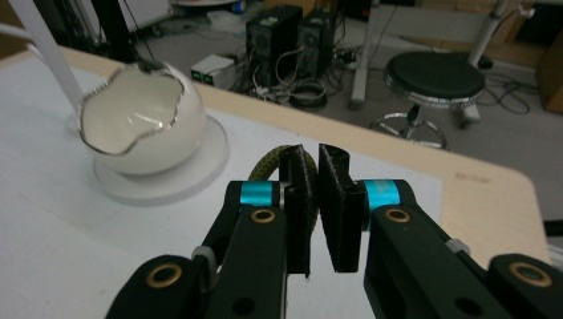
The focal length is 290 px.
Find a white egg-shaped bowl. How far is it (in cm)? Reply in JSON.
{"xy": [141, 114], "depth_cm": 35.5}
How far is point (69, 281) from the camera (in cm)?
26.3
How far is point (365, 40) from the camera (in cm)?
167.5
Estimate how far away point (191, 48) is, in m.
2.15
